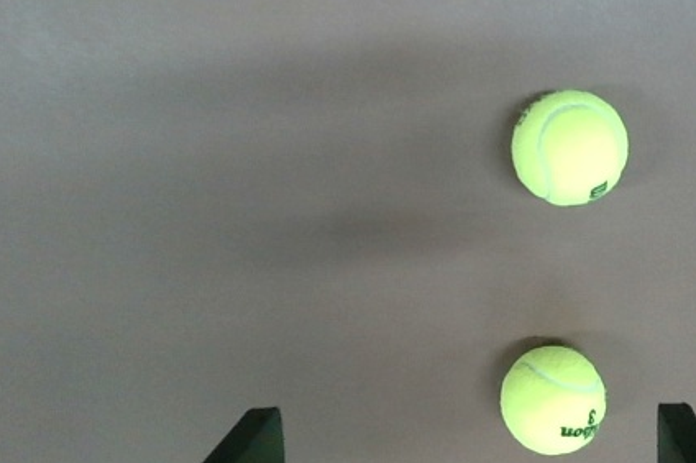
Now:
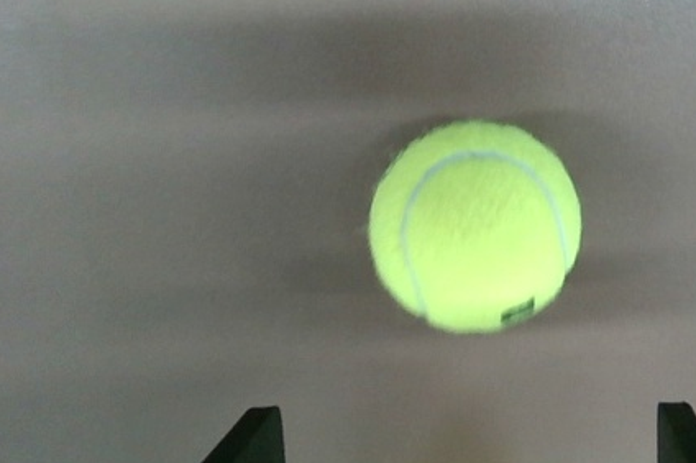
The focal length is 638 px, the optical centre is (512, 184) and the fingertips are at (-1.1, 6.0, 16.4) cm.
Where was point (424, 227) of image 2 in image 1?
[550, 146]
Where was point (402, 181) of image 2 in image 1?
[535, 121]
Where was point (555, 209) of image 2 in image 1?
[614, 134]
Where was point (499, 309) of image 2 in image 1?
[588, 188]
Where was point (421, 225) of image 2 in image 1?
[548, 145]
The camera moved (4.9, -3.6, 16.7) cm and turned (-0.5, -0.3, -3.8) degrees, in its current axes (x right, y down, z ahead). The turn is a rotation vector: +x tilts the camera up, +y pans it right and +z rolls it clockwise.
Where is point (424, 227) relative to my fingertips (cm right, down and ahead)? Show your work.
In image 1: (550, 146)
Lens distortion: small
Corrected for the turn = (550, 146) rotated by (0.5, 0.3, 3.8) degrees = (556, 143)
Disparity in x = 556 − 424 = 132 px
Pixels from centre = 556 − 512 = 44 px
Depth = (focal length × move right − pixels from centre × move ahead) ÷ disparity = (638 × 4.9 − 44 × 16.7) ÷ 132 = (3126.2 − 734.8) ÷ 132 = 2391.4 ÷ 132 = 18.1 cm
Right of the camera = (x − centre x) × depth ÷ focal length = (424 − 512) × 18.1 ÷ 638 = -2.5 cm
Down from the camera = (y − centre y) × depth ÷ focal length = (227 − 184) × 18.1 ÷ 638 = 1.2 cm
Offset = (right, down, depth) − fingertips = (-2.5, 1.2, 18.1) − (-1.1, 6.0, 16.4) = (-1.4, -4.8, 1.7) cm
Is that point where the fingertips would close? no
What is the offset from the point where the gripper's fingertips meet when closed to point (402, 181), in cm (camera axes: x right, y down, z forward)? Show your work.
In image 1: (535, 121)
Lens distortion: small
Corrected for the turn = (535, 121) rotated by (0.5, 0.3, 3.8) degrees = (543, 117)
Disparity in x = 543 − 402 = 141 px
Pixels from centre = 543 − 512 = 31 px
Depth = (focal length × move right − pixels from centre × move ahead) ÷ disparity = (638 × 4.9 − 31 × 16.7) ÷ 141 = (3126.2 − 517.7) ÷ 141 = 2608.5 ÷ 141 = 18.5 cm
Right of the camera = (x − centre x) × depth ÷ focal length = (402 − 512) × 18.5 ÷ 638 = -3.2 cm
Down from the camera = (y − centre y) × depth ÷ focal length = (181 − 184) × 18.5 ÷ 638 = -0.1 cm
Offset = (right, down, depth) − fingertips = (-3.2, -0.1, 18.5) − (-1.1, 6.0, 16.4) = (-2.1, -6.1, 2.1) cm
Is that point where the fingertips would close? no
